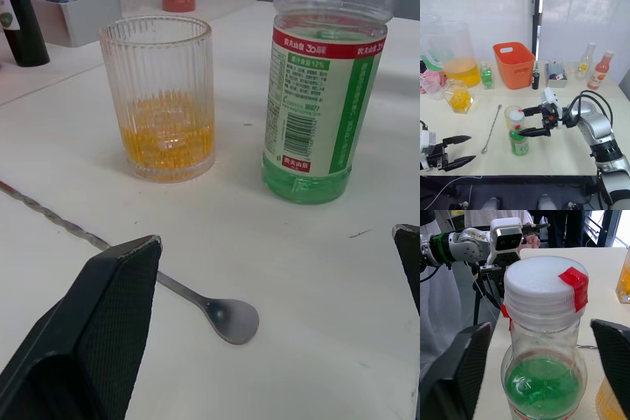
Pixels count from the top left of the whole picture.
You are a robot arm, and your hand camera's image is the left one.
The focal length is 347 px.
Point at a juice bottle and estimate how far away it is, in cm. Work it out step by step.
Location: (324, 95)
Opposite edges: (268, 96), (367, 105)
Size in pixels = sqrt((367 - 268)**2 + (105 - 96)**2) = 99 px
Physical size ~ 5.7 cm
Depth = focal length * physical size / size in pixels = 347 * 5.7 / 99 = 20.0 cm
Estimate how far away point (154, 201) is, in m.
0.23
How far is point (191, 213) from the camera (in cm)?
22.3
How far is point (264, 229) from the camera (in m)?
0.21
